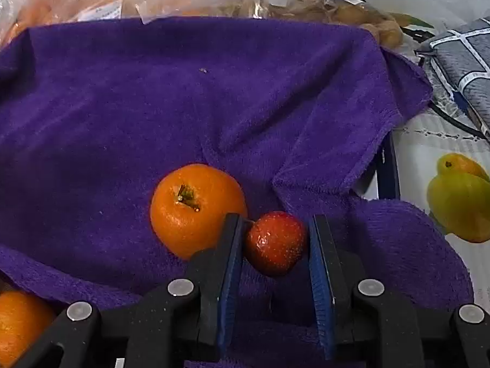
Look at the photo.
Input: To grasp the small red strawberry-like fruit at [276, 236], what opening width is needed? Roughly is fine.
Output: 2 cm
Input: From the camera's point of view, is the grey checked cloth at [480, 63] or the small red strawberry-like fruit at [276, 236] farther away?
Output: The grey checked cloth
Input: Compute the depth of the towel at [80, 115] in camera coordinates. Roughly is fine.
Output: 21 cm
